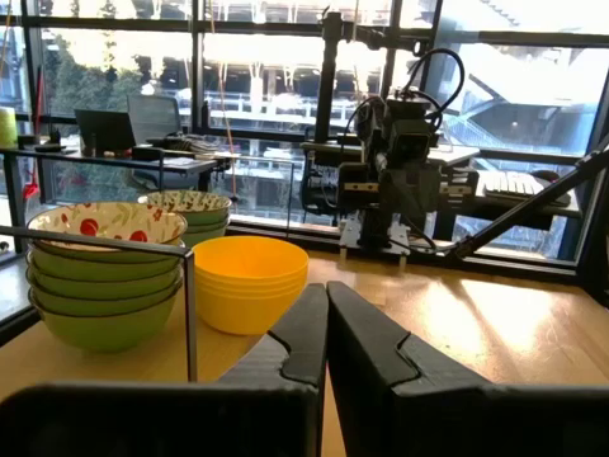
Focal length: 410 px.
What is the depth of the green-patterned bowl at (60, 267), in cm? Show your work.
Real size ~ 9.9 cm
Opposite edges: (29, 263), (164, 271)
Apparent size = sqrt((164 - 29)**2 + (271 - 263)**2) = 135 px
Depth = focal length * real size / apparent size = 410 * 9.9 / 135 = 30.1 cm
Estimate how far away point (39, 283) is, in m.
0.306
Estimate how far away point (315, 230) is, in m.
0.840
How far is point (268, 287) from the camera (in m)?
0.368
